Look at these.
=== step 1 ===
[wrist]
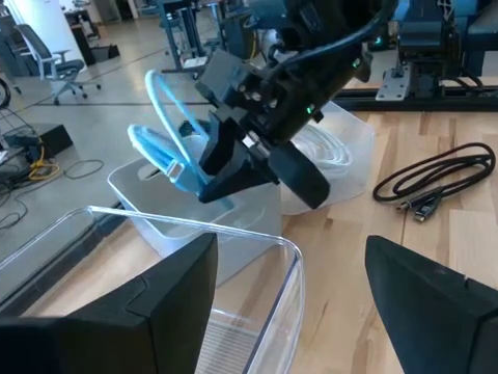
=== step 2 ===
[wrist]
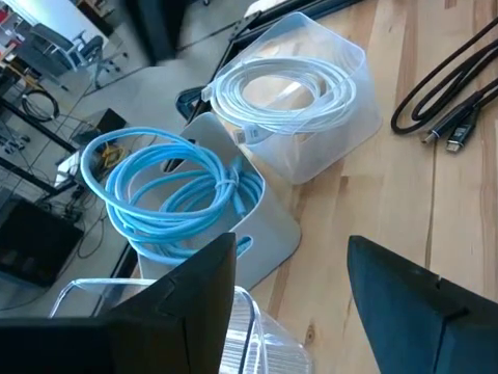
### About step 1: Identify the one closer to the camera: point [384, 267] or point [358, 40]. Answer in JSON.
{"answer": "point [384, 267]"}

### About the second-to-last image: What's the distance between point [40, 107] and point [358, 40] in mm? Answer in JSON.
{"answer_mm": 5592}

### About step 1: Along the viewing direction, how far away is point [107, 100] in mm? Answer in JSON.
{"answer_mm": 4601}

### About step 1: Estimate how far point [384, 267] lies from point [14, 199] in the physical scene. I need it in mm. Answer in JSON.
{"answer_mm": 3225}

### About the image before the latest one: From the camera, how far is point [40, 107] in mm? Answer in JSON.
{"answer_mm": 4855}

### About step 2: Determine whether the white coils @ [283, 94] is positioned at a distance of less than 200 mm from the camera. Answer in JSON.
{"answer": false}

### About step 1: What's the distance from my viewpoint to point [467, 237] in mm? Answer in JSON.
{"answer_mm": 330}

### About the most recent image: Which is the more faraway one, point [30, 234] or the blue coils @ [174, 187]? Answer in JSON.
{"answer": "point [30, 234]"}

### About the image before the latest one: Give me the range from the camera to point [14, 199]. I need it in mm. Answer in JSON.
{"answer_mm": 2706}

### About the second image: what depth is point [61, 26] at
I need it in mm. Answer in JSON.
{"answer_mm": 5016}

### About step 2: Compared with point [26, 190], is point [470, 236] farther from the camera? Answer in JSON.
{"answer": false}

